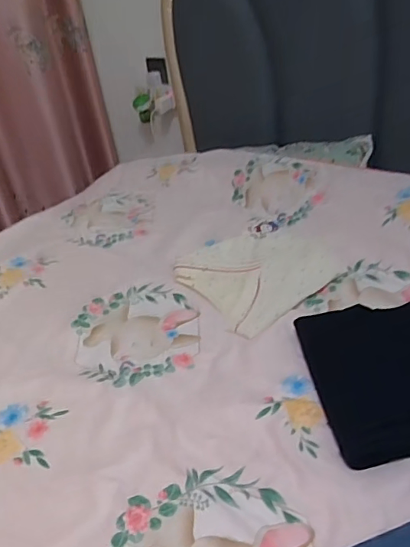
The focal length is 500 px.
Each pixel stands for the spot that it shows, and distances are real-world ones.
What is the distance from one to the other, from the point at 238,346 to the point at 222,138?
0.93 metres

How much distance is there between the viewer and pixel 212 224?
1233mm

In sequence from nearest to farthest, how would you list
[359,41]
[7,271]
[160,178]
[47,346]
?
[47,346], [7,271], [359,41], [160,178]

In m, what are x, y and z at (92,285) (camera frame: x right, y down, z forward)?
(-0.241, 0.028, 1.082)

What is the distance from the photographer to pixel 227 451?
2.242 ft

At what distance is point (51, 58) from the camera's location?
5.799ft

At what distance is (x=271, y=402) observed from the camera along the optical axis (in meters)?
0.75

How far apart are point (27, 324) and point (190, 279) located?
33.6cm

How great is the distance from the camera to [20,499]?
66.6 centimetres

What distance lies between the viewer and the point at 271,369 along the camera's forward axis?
81.4cm

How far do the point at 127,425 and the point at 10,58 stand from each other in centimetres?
140.5

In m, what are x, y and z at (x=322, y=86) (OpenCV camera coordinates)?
(0.326, -0.513, 1.408)

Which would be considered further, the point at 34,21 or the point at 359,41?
the point at 34,21

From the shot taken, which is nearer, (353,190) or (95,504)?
(95,504)

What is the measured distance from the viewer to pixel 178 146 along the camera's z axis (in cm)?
186.2

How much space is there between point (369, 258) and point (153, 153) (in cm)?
114.5

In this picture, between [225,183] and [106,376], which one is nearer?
[106,376]

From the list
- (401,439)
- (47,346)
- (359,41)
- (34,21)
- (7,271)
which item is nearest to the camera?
(401,439)

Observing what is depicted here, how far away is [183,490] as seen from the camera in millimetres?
649

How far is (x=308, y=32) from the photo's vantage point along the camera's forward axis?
1363 millimetres

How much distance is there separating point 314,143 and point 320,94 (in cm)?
13.3

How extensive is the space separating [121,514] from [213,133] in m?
1.26

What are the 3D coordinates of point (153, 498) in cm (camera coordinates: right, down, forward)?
(-6.9, 29.9, 64.3)
